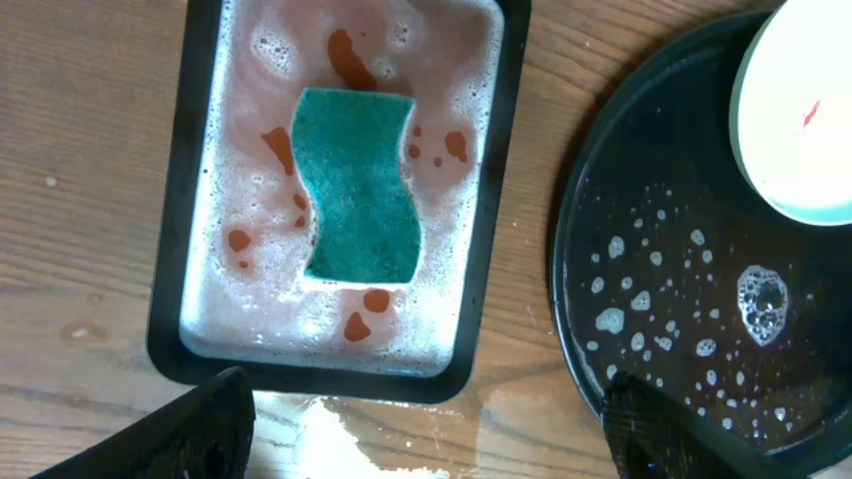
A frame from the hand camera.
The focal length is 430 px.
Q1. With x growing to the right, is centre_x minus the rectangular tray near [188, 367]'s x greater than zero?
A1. Yes.

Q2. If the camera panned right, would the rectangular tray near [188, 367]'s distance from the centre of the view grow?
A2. Yes.

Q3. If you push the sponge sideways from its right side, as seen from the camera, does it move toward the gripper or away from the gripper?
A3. Away from the gripper.

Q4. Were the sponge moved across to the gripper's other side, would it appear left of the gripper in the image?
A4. No.

